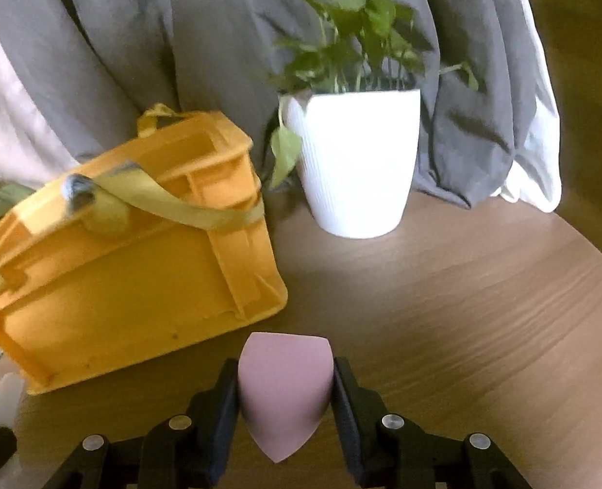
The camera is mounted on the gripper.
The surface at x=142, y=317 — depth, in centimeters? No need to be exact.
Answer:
20 centimeters
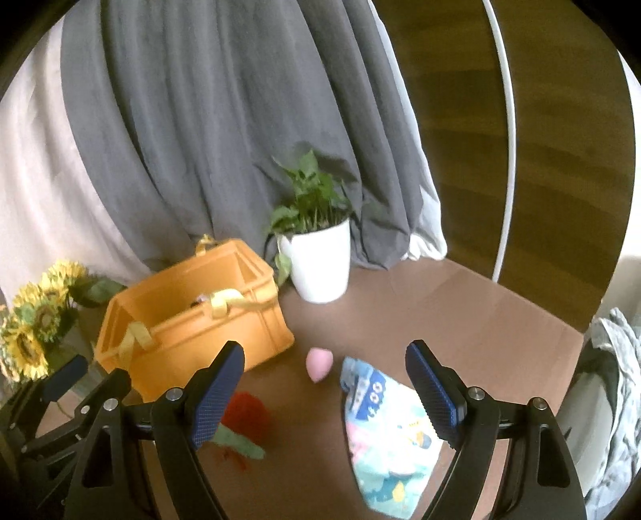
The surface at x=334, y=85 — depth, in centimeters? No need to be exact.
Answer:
36 centimeters
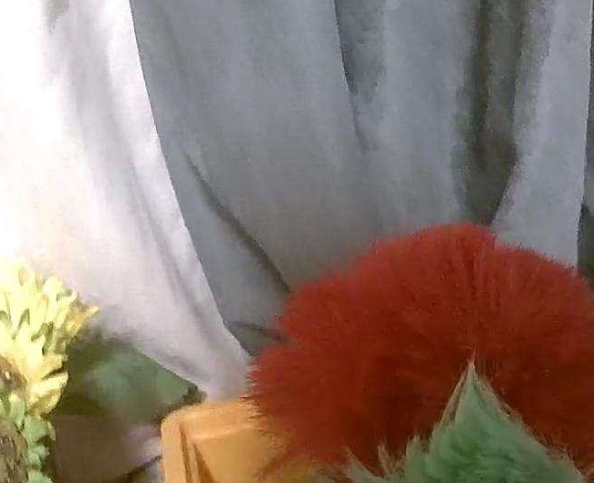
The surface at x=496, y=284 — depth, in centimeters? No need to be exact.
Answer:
9 centimeters
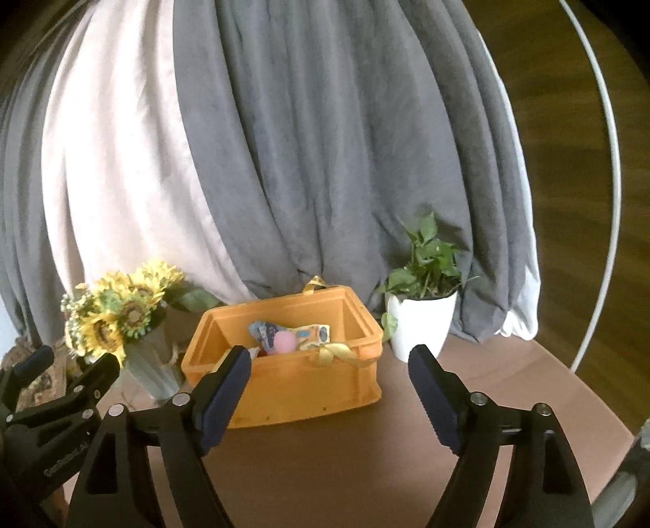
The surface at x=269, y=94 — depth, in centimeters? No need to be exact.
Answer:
35 centimeters
